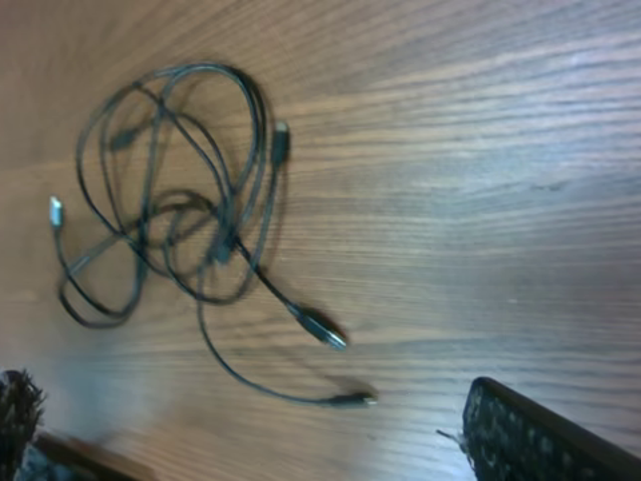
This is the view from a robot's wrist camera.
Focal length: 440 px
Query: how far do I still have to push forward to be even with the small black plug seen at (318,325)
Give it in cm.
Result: 19.8
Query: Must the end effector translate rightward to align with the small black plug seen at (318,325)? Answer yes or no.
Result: Yes
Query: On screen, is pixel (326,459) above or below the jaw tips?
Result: Below
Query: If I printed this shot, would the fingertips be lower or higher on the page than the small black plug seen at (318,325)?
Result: Lower
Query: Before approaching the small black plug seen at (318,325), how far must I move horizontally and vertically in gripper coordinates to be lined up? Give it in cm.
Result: 4.5 to the right / 12.3 down
